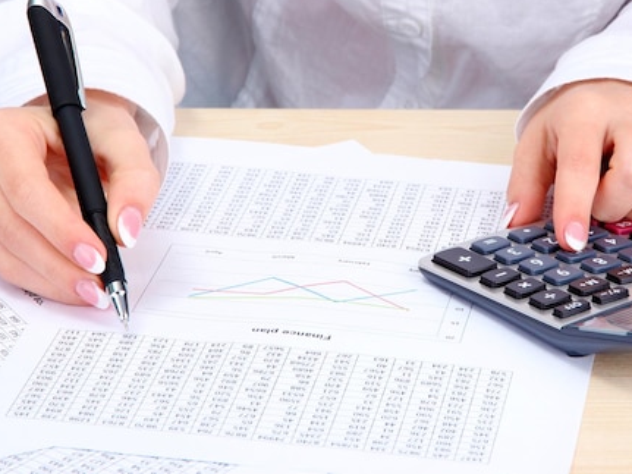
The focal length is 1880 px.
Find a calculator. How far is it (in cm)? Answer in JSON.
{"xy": [616, 285], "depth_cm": 70.2}
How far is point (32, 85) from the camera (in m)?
0.80
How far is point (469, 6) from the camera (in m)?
0.97
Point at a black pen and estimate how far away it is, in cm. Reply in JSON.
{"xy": [75, 129], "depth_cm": 73.4}
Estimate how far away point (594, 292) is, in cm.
69.4
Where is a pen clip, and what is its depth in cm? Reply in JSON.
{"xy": [65, 37], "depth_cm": 75.6}
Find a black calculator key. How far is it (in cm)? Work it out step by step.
Pixel: (464, 261)
Edge pixels: (433, 256), (496, 266)
Size in pixels = sqrt((496 - 433)^2 + (266 - 256)^2) = 64 px
Real size: about 2.5 cm
Depth = focal length * real size / size in pixels = 1880 * 2.5 / 64 = 73.4 cm
